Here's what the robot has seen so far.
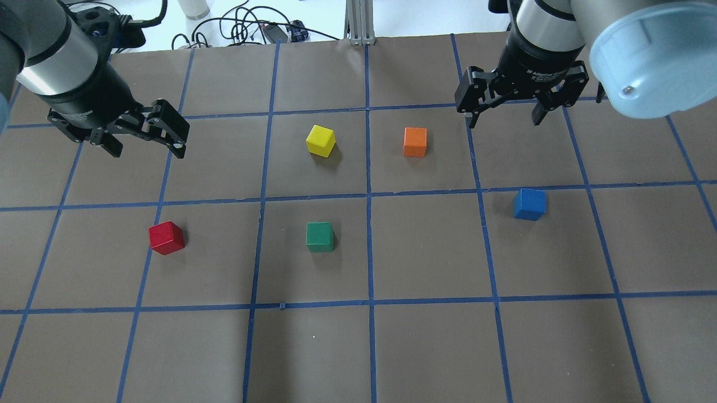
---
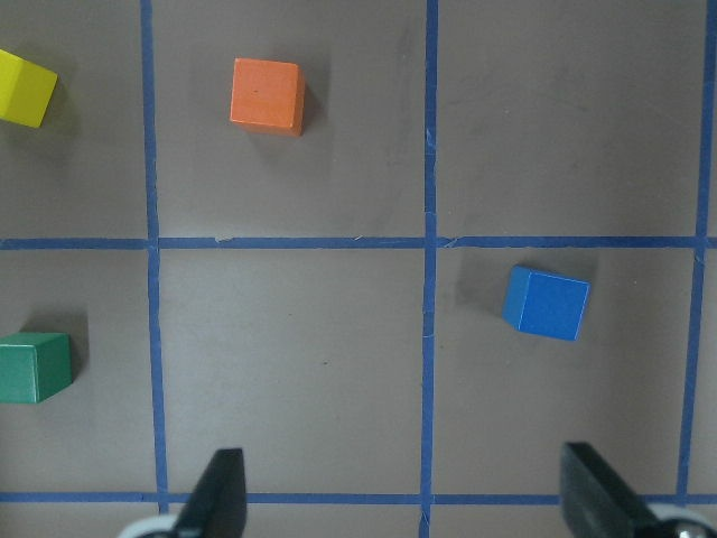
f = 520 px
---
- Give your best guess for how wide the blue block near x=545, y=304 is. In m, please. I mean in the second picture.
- approx. 0.064 m
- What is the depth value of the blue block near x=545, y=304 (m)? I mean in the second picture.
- approx. 0.415 m
